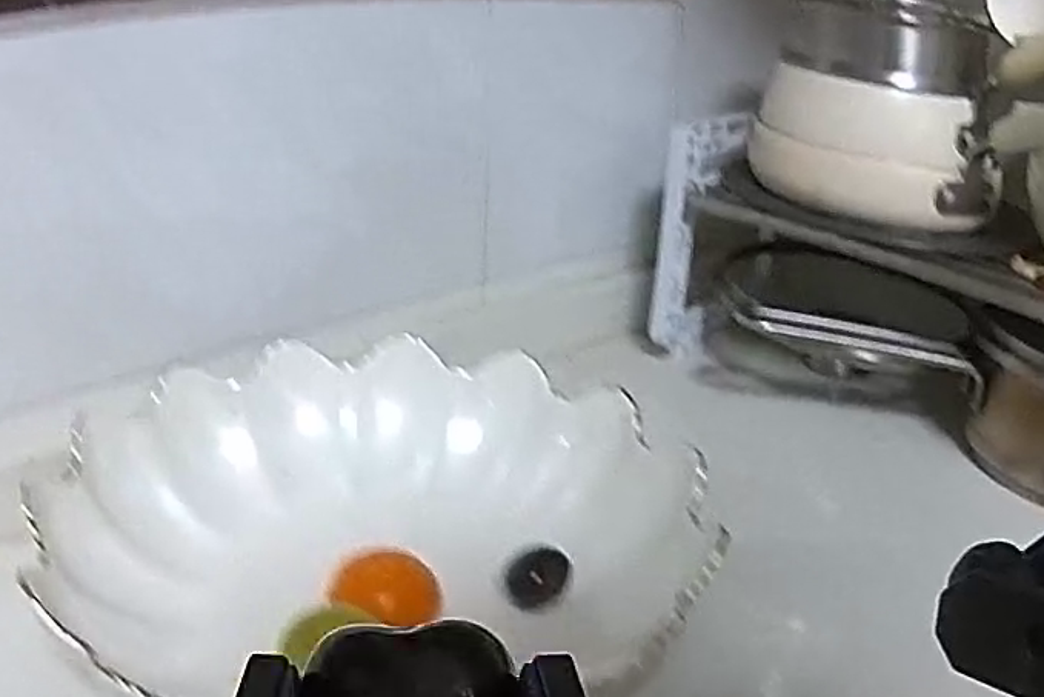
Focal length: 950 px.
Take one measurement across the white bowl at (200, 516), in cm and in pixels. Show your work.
True size: about 27.4 cm
Opposite edges: (37, 551), (705, 499)
Size in the image = sqrt((705 - 37)^2 + (551 - 499)^2) = 670 px
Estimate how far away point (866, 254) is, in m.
0.505
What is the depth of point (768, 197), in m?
0.560
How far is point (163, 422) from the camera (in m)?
0.450
